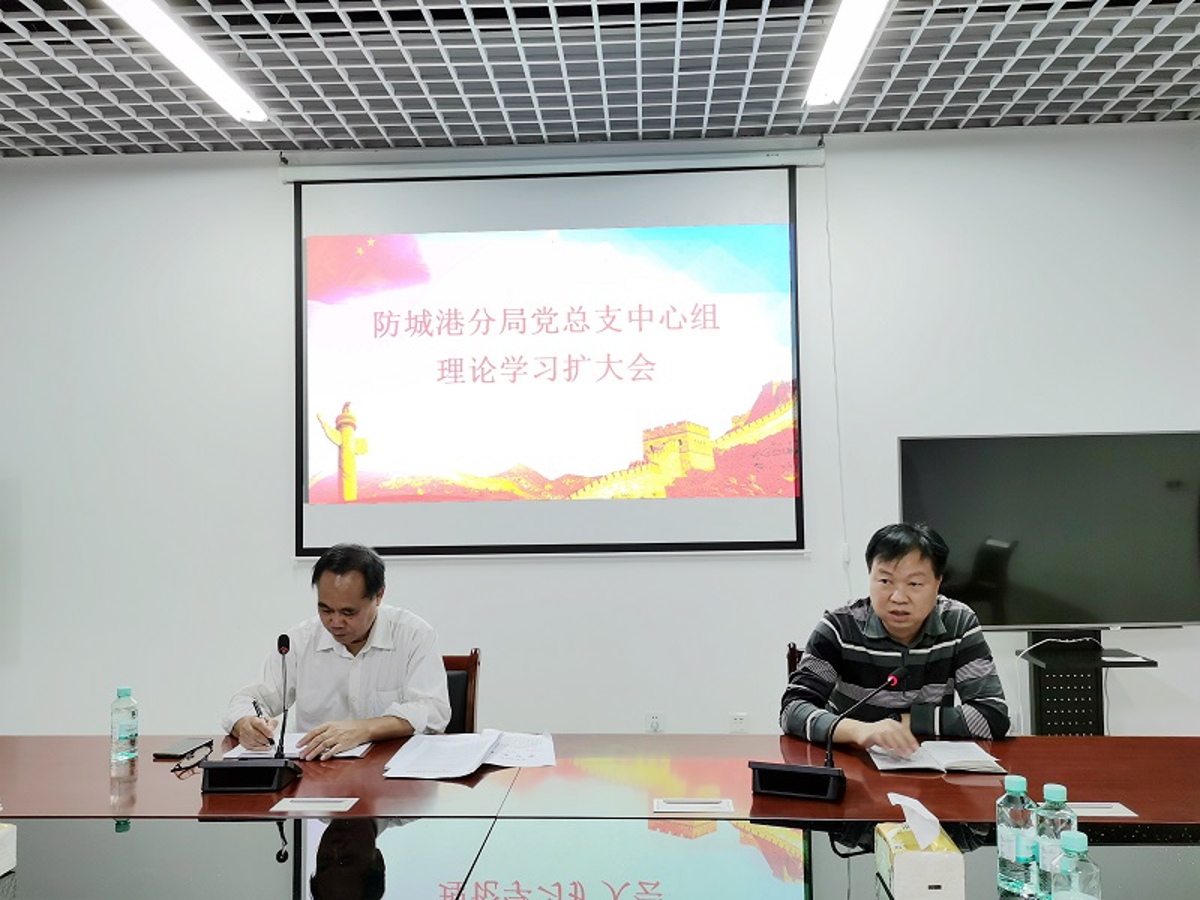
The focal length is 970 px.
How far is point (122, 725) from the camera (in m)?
2.084
